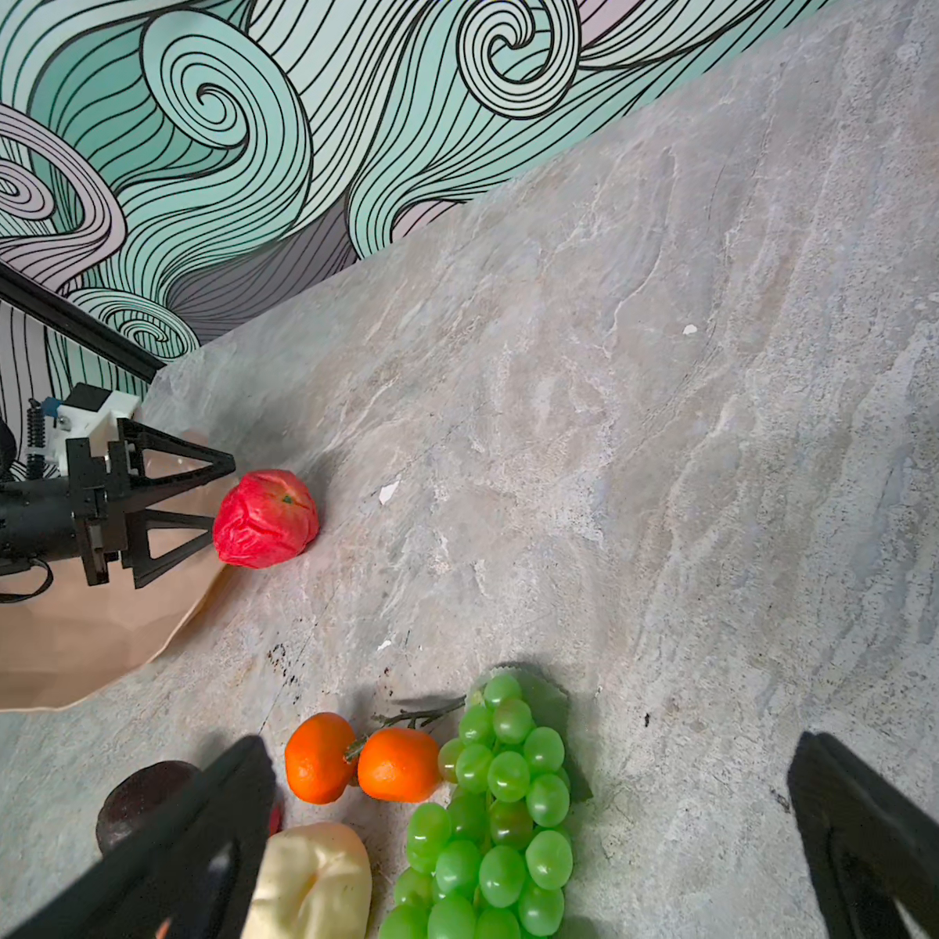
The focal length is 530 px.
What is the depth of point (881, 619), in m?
0.22
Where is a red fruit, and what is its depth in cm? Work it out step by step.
Location: (266, 526)
Edges: (247, 473), (277, 562)
Size in pixels = √((277 - 247)² + (562 - 473)²) = 94 px
Physical size ≈ 6.7 cm
Distance from the camera = focal length · physical size / size in pixels = 530 · 6.7 / 94 = 37.8 cm
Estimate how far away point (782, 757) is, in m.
0.21
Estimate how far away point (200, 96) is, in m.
0.52
